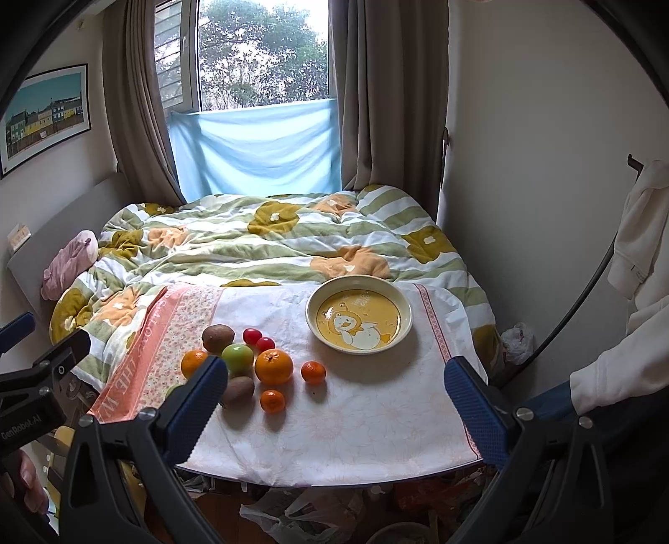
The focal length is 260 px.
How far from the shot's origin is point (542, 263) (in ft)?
2.171

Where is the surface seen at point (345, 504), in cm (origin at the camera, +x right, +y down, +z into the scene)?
(3.4, 73.5, 62.8)

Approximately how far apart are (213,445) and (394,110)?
58.21 inches

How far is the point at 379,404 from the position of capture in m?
0.361

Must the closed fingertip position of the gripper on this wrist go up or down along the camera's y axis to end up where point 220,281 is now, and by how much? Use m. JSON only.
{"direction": "up", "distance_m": 0.053}

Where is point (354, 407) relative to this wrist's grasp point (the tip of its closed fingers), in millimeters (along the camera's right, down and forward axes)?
(29, 148, 229)

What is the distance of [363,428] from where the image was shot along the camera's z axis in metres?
0.331

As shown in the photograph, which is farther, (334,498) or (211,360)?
(334,498)

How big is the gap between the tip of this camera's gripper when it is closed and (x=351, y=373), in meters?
0.298

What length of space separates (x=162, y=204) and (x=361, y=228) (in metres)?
1.401

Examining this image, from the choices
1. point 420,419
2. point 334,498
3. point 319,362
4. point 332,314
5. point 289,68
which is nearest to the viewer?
point 420,419

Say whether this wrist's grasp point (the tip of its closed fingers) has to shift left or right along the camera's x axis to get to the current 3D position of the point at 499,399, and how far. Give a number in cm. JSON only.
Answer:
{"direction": "right", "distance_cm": 5.8}

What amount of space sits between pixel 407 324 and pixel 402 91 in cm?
123.9

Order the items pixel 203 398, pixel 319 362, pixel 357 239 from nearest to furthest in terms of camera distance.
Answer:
pixel 203 398 → pixel 319 362 → pixel 357 239

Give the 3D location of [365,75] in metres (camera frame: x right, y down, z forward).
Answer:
(0.152, -1.048, 0.954)

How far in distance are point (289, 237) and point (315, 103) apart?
935mm

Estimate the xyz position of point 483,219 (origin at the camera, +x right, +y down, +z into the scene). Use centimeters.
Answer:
(69.0, -31.0, 102.1)

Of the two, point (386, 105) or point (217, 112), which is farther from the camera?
point (217, 112)

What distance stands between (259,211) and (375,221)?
0.556 meters

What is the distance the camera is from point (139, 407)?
32.3cm

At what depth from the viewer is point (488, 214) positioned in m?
0.973

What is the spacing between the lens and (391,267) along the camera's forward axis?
0.898m

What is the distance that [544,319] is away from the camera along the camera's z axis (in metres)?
0.651

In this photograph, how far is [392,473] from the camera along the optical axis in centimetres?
27.2

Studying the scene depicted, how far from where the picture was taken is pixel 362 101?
3.419ft

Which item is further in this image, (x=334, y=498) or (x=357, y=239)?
(x=357, y=239)

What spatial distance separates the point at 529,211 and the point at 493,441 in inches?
37.94
